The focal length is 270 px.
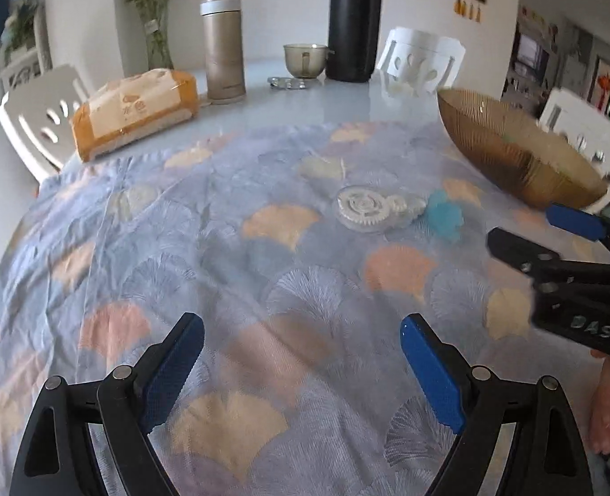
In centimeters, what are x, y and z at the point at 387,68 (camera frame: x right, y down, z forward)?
(30.5, -64.5, 80.5)

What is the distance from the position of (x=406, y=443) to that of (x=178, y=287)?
15.6 centimetres

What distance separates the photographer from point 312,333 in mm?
143

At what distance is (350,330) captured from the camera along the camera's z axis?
0.476 ft

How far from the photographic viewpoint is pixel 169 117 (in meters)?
0.325

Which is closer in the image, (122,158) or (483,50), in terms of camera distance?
(122,158)

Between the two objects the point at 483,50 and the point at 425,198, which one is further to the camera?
the point at 483,50

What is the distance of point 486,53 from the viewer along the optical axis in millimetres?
958

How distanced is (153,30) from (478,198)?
93.4 centimetres

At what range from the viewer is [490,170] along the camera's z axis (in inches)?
8.96

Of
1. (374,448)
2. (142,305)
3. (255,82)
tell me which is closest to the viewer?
(374,448)

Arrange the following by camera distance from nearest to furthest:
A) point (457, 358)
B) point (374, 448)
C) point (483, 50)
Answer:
point (457, 358) < point (374, 448) < point (483, 50)

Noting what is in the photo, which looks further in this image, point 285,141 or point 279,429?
point 285,141

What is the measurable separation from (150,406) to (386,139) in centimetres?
34.8

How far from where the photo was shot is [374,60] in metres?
0.503

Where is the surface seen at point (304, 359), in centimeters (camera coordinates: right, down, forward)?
(0.0, 5.7, 13.2)

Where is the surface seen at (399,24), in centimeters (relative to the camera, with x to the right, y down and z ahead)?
(40.7, -93.3, 81.1)

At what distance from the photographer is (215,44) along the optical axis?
0.334 meters

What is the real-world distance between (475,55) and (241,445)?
1.683 metres

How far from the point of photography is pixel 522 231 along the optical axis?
0.210 metres

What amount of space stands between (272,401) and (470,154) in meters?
0.289

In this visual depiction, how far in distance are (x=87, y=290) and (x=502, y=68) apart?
1942 mm

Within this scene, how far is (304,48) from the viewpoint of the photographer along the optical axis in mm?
478
